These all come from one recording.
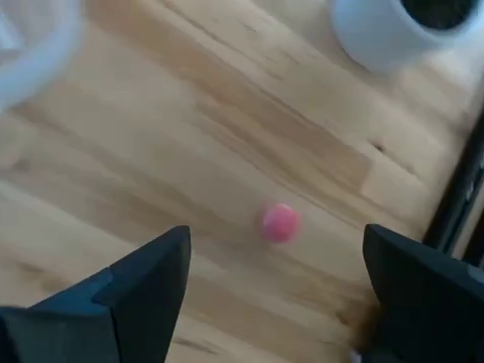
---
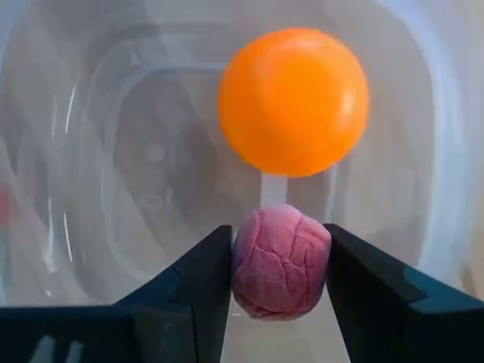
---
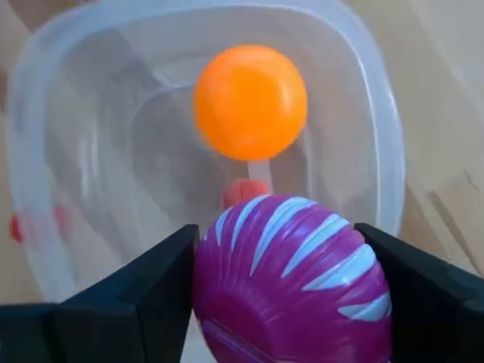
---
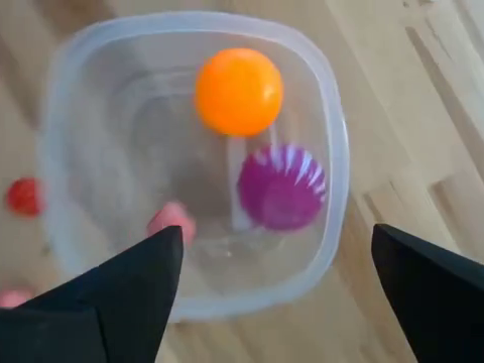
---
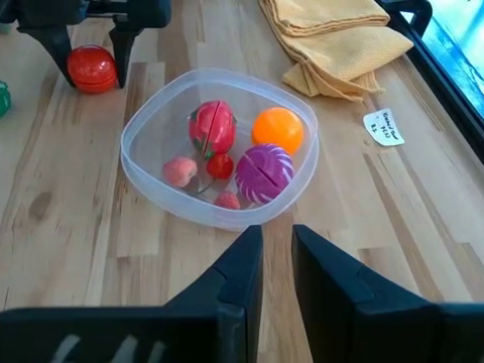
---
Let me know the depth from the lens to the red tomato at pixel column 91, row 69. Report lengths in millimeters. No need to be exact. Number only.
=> 373
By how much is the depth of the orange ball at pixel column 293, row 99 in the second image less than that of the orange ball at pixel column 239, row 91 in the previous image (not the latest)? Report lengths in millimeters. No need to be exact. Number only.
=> 79
